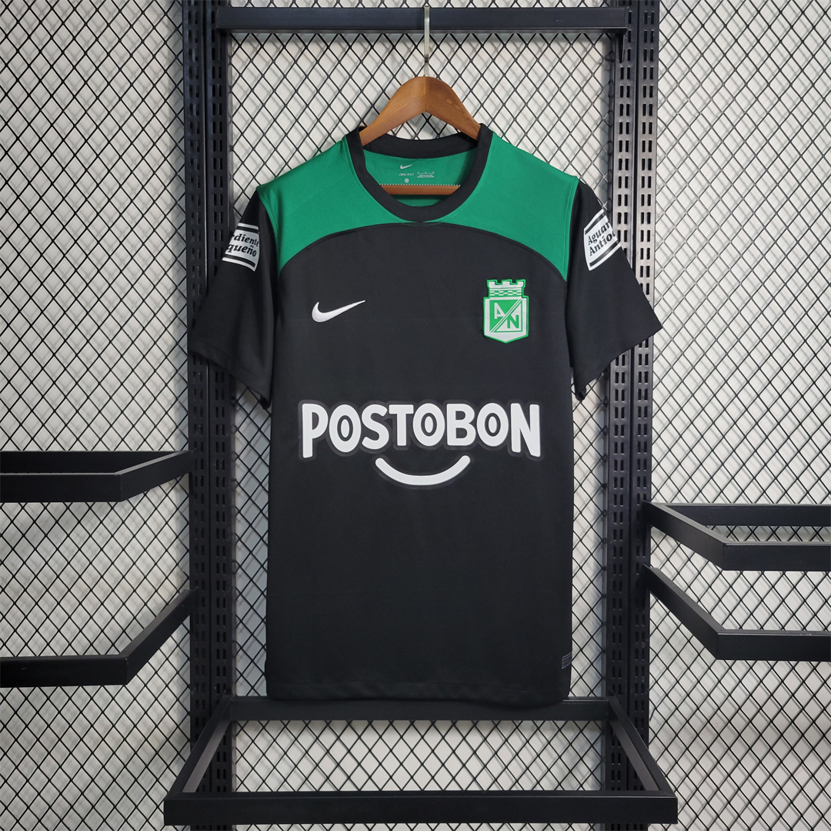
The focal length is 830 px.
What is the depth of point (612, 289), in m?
1.062
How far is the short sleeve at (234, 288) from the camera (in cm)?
110.0
